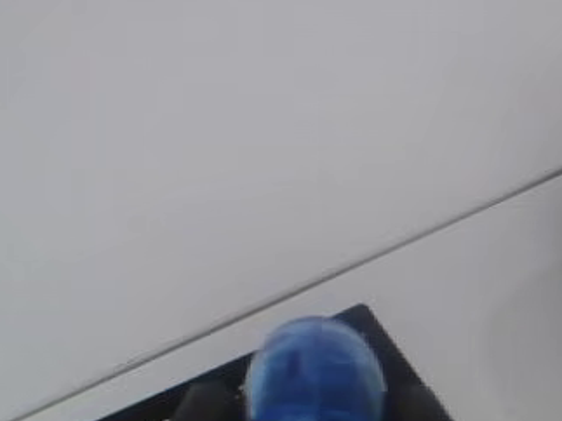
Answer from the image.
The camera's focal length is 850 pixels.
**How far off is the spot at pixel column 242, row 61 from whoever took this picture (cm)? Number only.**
41.8

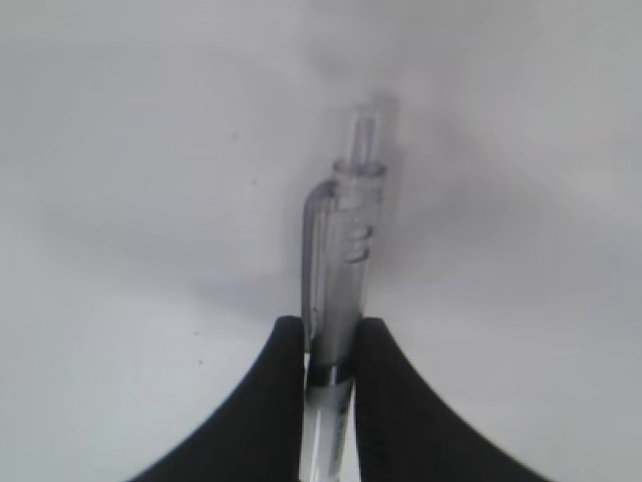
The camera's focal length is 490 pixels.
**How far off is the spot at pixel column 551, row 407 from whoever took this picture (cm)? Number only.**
14.1

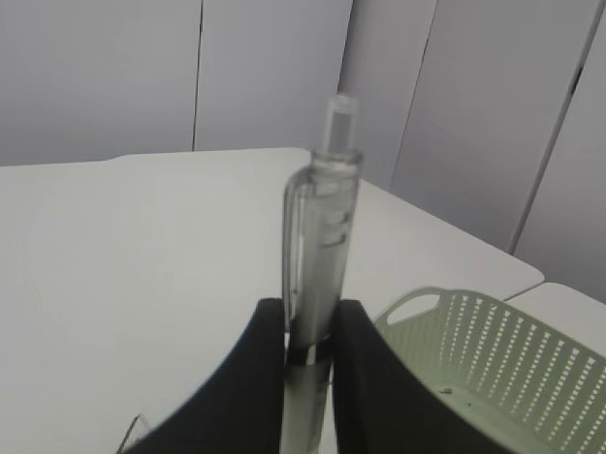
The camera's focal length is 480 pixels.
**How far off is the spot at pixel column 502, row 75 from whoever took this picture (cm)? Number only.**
87.1

